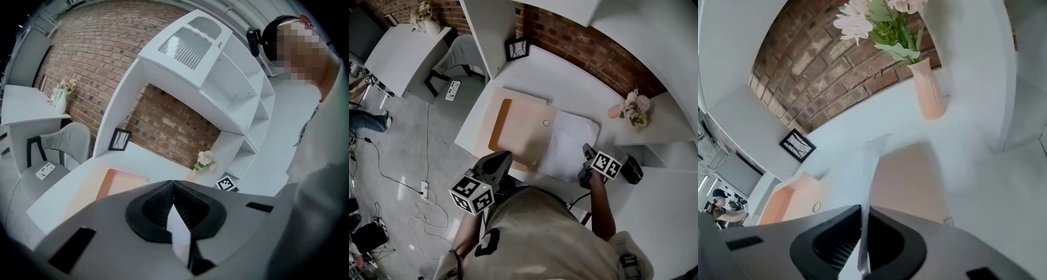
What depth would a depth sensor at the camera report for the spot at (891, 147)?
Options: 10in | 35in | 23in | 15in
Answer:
10in
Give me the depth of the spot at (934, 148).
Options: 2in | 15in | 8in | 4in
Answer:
8in
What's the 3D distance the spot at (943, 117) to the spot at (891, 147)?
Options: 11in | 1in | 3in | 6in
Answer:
6in
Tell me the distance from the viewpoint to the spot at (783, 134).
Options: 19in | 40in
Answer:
19in
